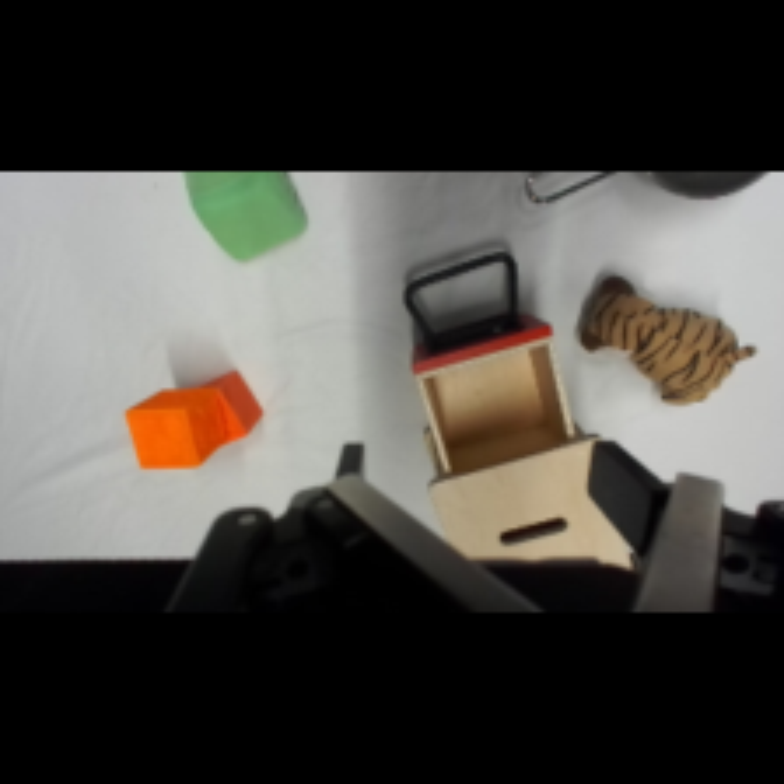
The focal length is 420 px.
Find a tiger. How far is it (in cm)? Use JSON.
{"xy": [663, 337], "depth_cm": 37.1}
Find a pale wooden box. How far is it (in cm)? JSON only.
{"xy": [526, 509], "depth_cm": 38.4}
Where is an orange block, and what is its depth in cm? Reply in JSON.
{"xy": [194, 421], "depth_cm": 37.8}
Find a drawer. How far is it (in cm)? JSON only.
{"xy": [488, 407], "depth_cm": 45.8}
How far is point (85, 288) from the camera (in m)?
0.428
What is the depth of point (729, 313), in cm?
42.0
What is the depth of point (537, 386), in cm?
44.7
